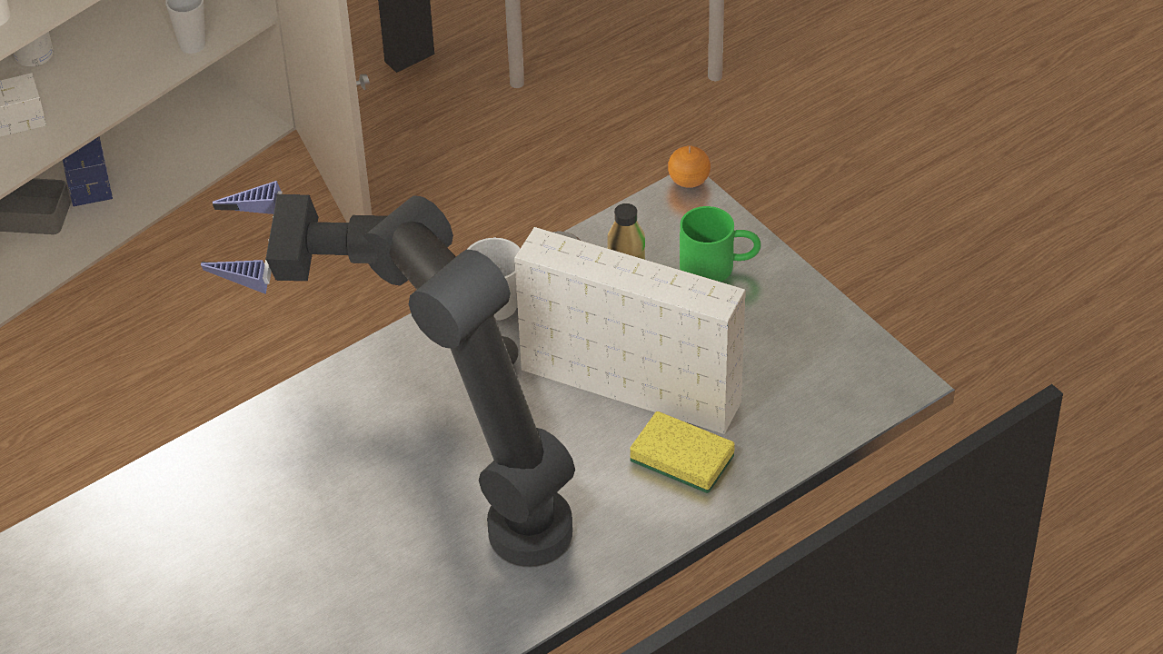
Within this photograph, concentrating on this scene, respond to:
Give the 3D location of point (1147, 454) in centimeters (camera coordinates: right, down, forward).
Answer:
(93.0, 21.0, 402.9)

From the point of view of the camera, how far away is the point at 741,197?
4.470 meters

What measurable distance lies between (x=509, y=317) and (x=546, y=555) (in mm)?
422

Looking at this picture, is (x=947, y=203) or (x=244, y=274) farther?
(x=947, y=203)

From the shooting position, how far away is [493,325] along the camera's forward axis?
281.6 cm

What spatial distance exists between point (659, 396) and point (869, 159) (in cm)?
151.7

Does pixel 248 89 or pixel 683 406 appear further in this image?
pixel 248 89

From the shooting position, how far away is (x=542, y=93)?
468.0cm

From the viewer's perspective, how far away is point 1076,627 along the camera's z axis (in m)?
3.794

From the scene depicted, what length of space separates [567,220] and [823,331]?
4.108 feet

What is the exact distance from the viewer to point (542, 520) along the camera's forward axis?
2970mm

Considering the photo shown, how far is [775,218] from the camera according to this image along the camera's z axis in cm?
443.0

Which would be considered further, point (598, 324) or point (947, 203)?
point (947, 203)

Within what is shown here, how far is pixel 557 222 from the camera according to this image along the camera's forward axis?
443.5cm

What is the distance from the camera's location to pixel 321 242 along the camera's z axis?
10.122 ft

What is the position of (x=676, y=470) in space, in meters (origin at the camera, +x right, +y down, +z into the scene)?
(0.119, 0.179, 3.066)

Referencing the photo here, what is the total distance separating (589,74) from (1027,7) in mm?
880
